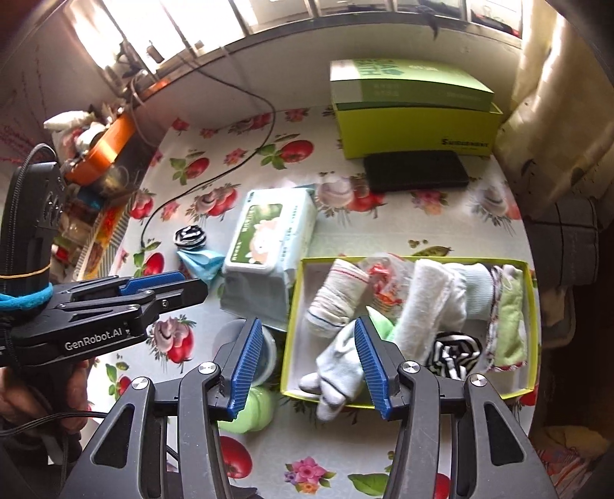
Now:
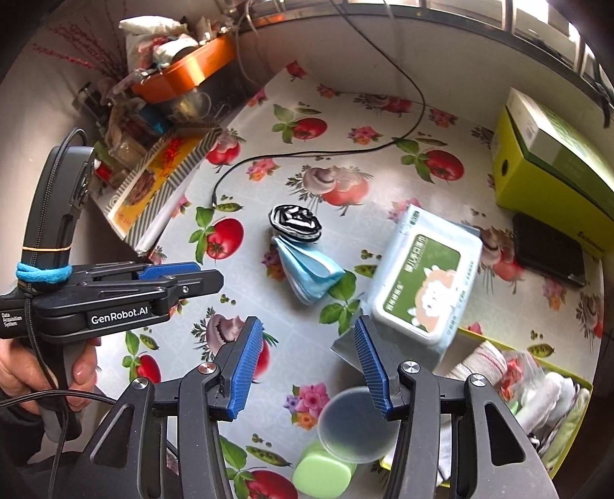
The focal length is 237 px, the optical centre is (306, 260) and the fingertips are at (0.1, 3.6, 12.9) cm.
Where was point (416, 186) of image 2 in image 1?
[272, 176]
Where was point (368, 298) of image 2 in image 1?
[225, 261]
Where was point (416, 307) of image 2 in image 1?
[251, 251]
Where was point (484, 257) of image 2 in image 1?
[333, 202]
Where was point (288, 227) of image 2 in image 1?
[183, 241]
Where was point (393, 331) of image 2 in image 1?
[242, 273]
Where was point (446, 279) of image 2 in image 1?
[271, 224]
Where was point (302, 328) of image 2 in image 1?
[209, 307]
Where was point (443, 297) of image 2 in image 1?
[270, 237]
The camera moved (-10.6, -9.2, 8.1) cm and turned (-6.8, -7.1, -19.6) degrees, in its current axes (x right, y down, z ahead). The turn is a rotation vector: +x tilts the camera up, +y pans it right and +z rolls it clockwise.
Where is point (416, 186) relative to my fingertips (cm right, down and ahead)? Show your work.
Same point in image 1: (272, 176)
Lens distortion: too large to triangulate
Estimated depth ≈ 29.5 cm
Right of the camera ≈ 15.4 cm
Down from the camera ≈ -10.5 cm
From the fingertips = (right, down, depth) − fingertips = (15.4, -10.5, 29.5) − (0.1, 3.6, 12.9) = (15.3, -14.1, 16.6) cm
Is that point where the fingertips would close? no
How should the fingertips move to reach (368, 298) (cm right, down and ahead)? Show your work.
Same point in image 1: (225, 261)
Lens distortion: too large to triangulate
Estimated depth ≈ 19.6 cm
Right of the camera ≈ 5.3 cm
Down from the camera ≈ 3.2 cm
From the fingertips = (right, down, depth) − fingertips = (5.3, 3.2, 19.6) − (0.1, 3.6, 12.9) = (5.2, -0.4, 6.7) cm
Is that point where the fingertips would close? no
